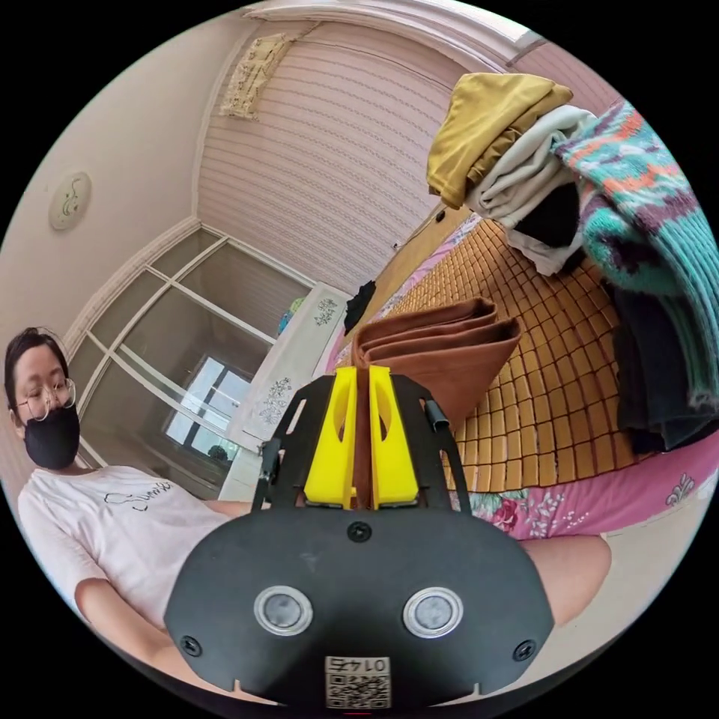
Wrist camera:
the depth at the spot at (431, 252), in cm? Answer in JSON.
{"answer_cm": 103}

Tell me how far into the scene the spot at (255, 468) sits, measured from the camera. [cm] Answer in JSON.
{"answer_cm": 158}

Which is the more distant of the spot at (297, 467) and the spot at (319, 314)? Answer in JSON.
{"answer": "spot at (319, 314)"}

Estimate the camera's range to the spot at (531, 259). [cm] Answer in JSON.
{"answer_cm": 32}

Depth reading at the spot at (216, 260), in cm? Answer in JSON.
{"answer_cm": 210}

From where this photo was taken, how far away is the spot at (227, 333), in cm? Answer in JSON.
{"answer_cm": 201}

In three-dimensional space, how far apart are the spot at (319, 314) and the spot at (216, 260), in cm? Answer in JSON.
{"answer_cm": 155}

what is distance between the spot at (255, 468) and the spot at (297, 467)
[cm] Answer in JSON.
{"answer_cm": 196}

